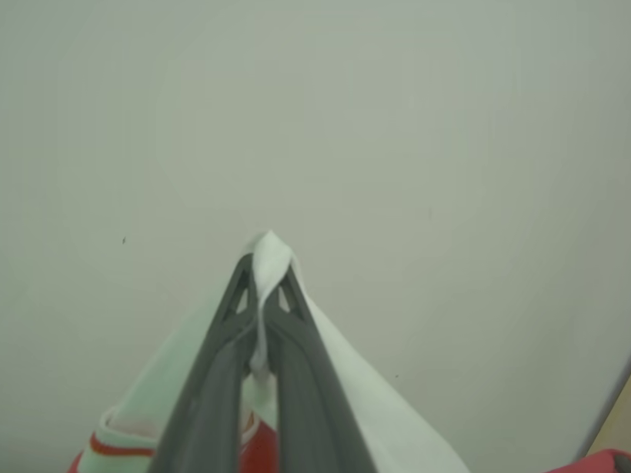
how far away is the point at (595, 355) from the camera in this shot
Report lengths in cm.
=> The camera is 103.2 centimetres from the point at (595, 355).
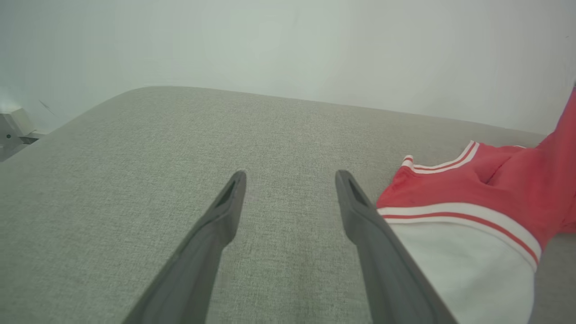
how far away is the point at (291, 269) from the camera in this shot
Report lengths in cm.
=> The camera is 16.4 centimetres from the point at (291, 269).
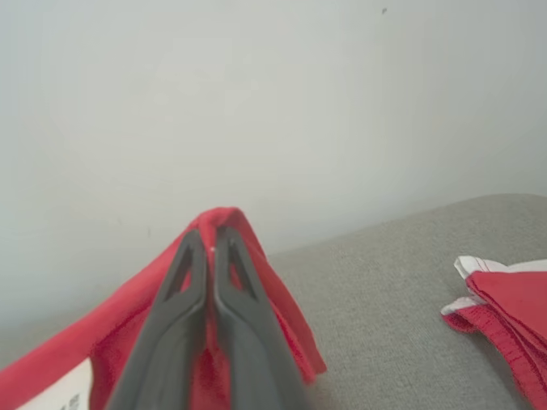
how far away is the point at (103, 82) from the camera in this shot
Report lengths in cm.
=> The camera is 49.4 centimetres from the point at (103, 82).
